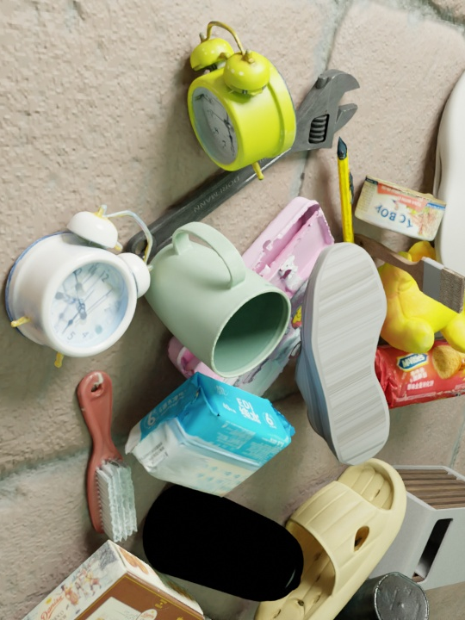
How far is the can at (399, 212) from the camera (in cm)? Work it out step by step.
Edges: (358, 196), (441, 222)
True span across the view ≈ 8.7 cm
Span in pixels = √((441 - 358)² + (222 - 196)²) = 87 px
Focal length ≈ 790 px
Depth = focal length · true span / span in pixels = 790 · 8.7 / 87 = 79.0 cm
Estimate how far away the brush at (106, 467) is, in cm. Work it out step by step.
Edges: (95, 371), (115, 542)
True span across the view ≈ 15.0 cm
Span in pixels = √((115 - 95)² + (542 - 371)²) = 172 px
Depth = focal length · true span / span in pixels = 790 · 15.0 / 172 = 68.9 cm
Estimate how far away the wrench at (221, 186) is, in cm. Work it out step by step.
Edges: (151, 254), (356, 79)
True span across the view ≈ 23.3 cm
Span in pixels = √((356 - 151)² + (254 - 79)²) = 270 px
Depth = focal length · true span / span in pixels = 790 · 23.3 / 270 = 68.2 cm
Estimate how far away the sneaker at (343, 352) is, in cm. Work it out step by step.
Edges: (338, 243), (345, 464)
True span across the view ≈ 22.1 cm
Span in pixels = √((345 - 338)² + (464 - 243)²) = 221 px
Depth = focal length · true span / span in pixels = 790 · 22.1 / 221 = 79.0 cm
